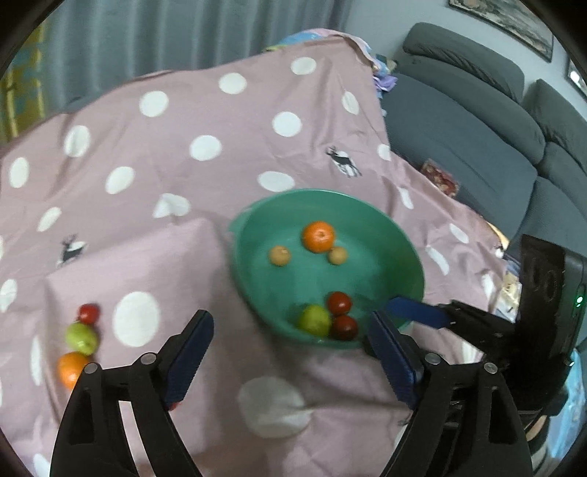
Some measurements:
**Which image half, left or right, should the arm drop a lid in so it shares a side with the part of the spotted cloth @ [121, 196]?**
left

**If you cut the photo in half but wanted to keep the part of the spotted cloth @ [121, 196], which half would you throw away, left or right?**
right

